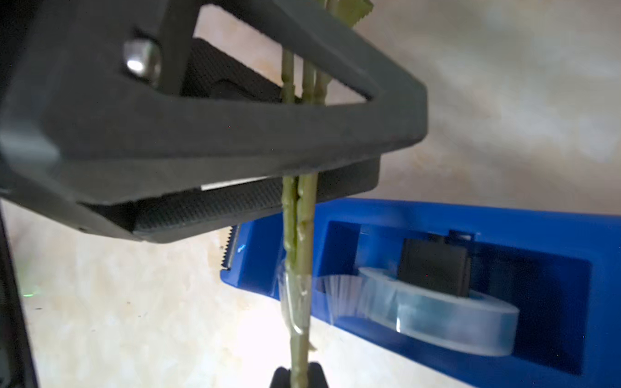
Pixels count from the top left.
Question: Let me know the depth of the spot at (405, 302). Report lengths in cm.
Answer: ~9.8 cm

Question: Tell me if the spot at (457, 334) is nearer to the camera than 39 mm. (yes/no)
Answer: no

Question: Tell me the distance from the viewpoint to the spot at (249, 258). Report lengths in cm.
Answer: ~14.2 cm

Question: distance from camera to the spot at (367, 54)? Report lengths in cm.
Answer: ~7.6 cm

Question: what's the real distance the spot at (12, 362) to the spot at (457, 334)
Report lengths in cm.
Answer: ~40.7 cm

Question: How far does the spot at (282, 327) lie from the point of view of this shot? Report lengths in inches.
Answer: ~7.6 in

